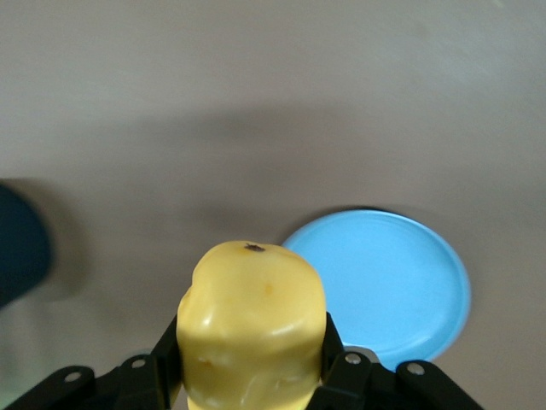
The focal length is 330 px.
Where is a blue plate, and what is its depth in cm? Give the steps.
Position in the image: (397, 286)
Opposite edges: (346, 211), (436, 356)
Size in the image = √((436 - 346)² + (356 - 211)²) = 171 px
Physical size ≈ 18.6 cm
Distance = focal length · physical size / size in the image = 330 · 18.6 / 171 = 35.9 cm
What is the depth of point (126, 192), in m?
0.382
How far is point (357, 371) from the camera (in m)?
0.106
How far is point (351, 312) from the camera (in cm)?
36.5
